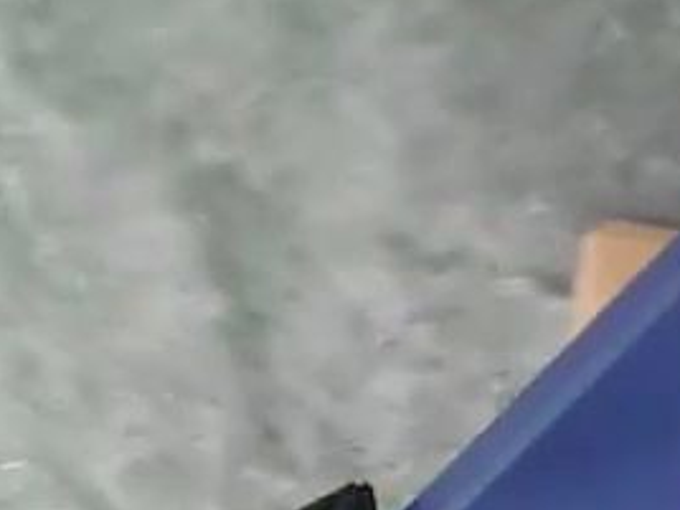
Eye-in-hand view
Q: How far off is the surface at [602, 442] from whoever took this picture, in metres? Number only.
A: 0.11
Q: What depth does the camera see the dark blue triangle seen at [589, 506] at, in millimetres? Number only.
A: 117
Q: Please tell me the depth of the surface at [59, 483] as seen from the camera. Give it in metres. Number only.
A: 0.20
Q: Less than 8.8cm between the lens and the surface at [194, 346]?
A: no
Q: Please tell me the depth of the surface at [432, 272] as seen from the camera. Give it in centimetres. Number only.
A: 17
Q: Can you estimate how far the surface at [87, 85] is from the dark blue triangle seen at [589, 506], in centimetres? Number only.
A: 10
